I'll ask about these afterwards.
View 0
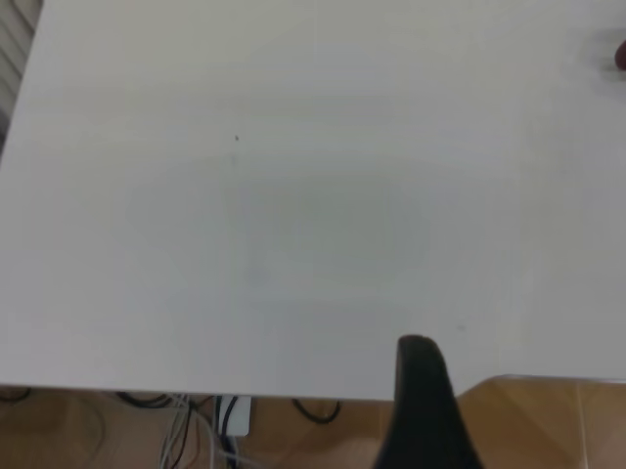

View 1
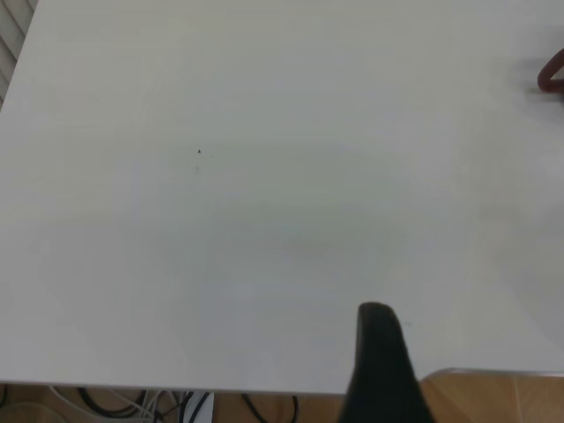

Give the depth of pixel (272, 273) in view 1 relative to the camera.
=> roughly 507mm
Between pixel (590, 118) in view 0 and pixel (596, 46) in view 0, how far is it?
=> roughly 84mm
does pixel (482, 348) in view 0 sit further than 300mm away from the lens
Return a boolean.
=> true
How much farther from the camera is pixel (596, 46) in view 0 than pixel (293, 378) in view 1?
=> 132mm
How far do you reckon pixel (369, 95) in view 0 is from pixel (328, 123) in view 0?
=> roughly 51mm
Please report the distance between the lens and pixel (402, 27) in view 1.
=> roughly 638mm
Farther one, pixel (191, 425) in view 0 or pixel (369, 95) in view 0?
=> pixel (191, 425) in view 0
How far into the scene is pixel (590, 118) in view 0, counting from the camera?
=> roughly 569mm
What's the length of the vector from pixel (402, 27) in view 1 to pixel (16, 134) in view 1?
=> roughly 448mm
